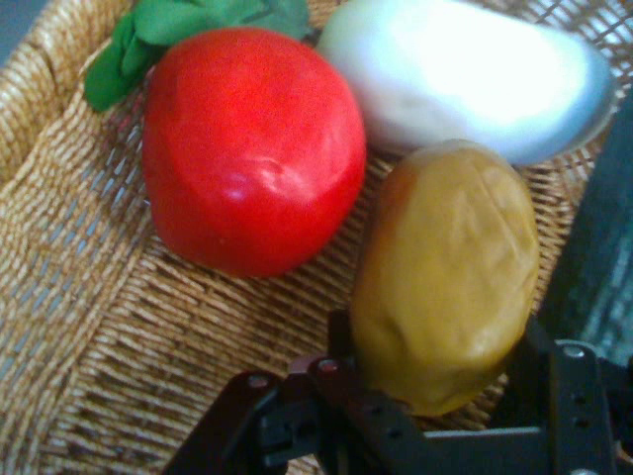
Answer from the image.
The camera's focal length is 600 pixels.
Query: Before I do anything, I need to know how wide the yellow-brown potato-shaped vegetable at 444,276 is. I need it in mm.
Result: ~45 millimetres.
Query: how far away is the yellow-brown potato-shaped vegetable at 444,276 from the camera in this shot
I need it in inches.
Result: ~5.7 inches.
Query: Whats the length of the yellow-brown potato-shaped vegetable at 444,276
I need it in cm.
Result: ~7.2 centimetres.
